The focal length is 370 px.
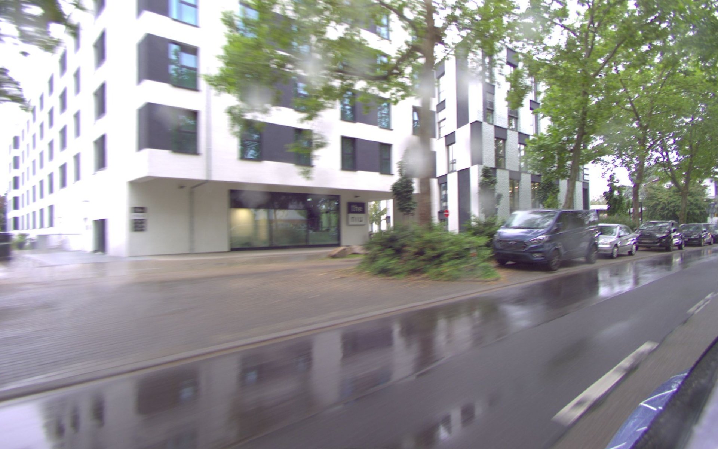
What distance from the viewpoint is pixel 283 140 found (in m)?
20.8

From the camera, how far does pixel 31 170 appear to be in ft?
152

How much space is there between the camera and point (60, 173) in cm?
3316

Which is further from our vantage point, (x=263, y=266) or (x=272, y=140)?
(x=272, y=140)

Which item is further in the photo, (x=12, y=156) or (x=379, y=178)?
(x=12, y=156)

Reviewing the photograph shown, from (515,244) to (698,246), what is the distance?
18.2m

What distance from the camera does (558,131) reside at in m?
20.3

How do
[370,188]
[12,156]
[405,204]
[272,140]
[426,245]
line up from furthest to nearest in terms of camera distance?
[12,156] → [370,188] → [405,204] → [272,140] → [426,245]

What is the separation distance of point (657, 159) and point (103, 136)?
1763 inches

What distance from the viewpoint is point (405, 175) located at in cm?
2287

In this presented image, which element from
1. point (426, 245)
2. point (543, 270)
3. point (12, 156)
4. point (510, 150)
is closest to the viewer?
point (426, 245)

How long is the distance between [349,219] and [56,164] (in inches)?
1097

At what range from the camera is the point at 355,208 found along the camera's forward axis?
27.2m

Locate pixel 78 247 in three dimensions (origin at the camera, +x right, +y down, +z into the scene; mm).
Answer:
(-20090, 1946, 27016)

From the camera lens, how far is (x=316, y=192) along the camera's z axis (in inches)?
1007

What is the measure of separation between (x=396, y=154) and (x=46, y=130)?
1431 inches

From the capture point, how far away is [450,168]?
37.2 meters

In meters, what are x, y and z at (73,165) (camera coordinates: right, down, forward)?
(-21.63, -4.07, 28.64)

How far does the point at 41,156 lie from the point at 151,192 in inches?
1220

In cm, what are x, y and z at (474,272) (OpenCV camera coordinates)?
(319, 133, 980)

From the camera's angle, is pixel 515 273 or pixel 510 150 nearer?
pixel 515 273

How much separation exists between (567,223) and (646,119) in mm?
15710

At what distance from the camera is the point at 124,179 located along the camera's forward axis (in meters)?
19.2
